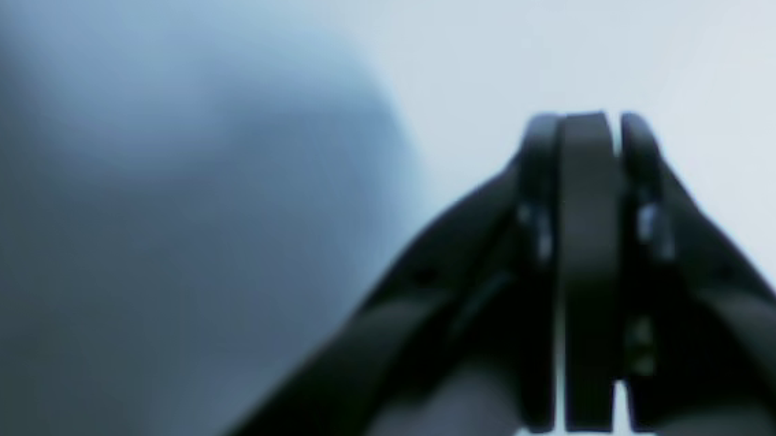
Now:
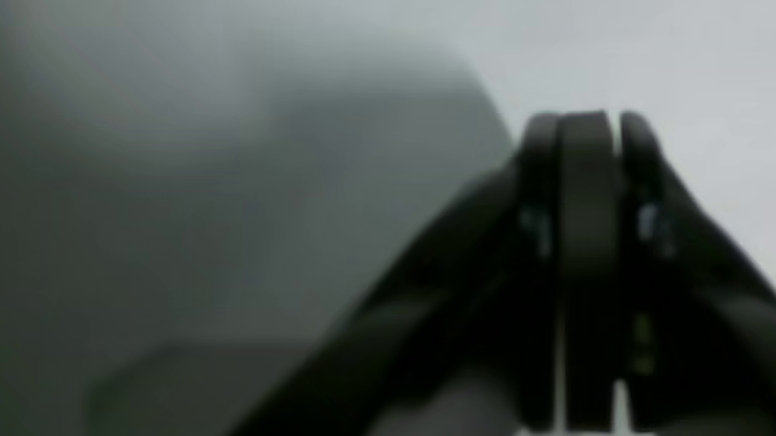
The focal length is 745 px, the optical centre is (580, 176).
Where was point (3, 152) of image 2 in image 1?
[254, 154]
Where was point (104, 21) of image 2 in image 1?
[333, 56]
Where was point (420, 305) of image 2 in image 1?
on the gripper
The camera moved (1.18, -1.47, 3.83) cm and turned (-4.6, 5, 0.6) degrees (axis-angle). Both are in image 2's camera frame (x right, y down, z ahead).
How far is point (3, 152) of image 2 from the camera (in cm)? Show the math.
In image 1: (254, 154)
Lens distortion: small
With the camera's turn undone = (254, 154) rotated by (4.6, -5, -0.6) degrees = (171, 95)
Disparity in x = 171 - 3 = 168 px
Pixels from centre = 171 - 580 = -409 px
Depth = (focal length * move right - pixels from centre * move ahead) / disparity = (745 * 1.18 - (-409) * 3.83) / 168 = (879.1 - (-1566.47)) / 168 = 2445.57 / 168 = 14.6 cm
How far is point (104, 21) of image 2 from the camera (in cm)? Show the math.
In image 1: (333, 56)
Lens distortion: small
With the camera's turn undone = (333, 56) rotated by (4.6, -5, -0.6) degrees = (252, -8)
Disparity in x = 252 - 104 = 148 px
Pixels from centre = 252 - 580 = -328 px
Depth = (focal length * move right - pixels from centre * move ahead) / disparity = (745 * 1.18 - (-328) * 3.83) / 148 = (879.1 - (-1256.24)) / 148 = 2135.34 / 148 = 14.4 cm
